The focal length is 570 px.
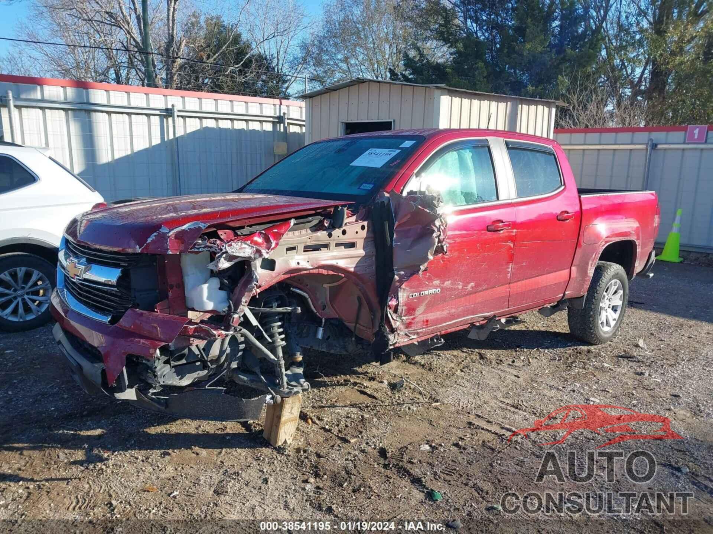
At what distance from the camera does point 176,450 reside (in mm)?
3539

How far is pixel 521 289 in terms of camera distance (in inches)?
189

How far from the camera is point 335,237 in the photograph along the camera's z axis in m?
3.46

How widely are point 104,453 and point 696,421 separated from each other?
405 cm

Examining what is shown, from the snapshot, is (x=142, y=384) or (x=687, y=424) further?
(x=687, y=424)

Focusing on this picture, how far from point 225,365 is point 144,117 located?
858 cm

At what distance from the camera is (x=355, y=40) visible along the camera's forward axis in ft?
104

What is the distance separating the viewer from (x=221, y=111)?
11.5m

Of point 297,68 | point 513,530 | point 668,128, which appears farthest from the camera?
point 297,68

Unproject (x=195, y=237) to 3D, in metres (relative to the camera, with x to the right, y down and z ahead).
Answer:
(-0.81, -0.15, 2.88)

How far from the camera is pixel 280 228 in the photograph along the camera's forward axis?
315 cm

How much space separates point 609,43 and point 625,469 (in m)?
23.6

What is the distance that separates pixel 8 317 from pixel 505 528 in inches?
197

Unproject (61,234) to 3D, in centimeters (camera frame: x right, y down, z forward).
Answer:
(-296, -32, 575)

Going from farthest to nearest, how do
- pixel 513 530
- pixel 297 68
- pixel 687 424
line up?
pixel 297 68, pixel 687 424, pixel 513 530

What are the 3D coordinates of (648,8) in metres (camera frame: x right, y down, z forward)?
(11.46, -10.15, 22.50)

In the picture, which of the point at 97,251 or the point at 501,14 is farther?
the point at 501,14

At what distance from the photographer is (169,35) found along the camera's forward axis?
23.3 meters

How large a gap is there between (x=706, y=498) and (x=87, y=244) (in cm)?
378

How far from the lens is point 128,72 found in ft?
88.0

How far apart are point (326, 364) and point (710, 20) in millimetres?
22833

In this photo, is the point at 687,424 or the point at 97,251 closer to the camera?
the point at 97,251

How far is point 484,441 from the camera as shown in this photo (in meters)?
3.79
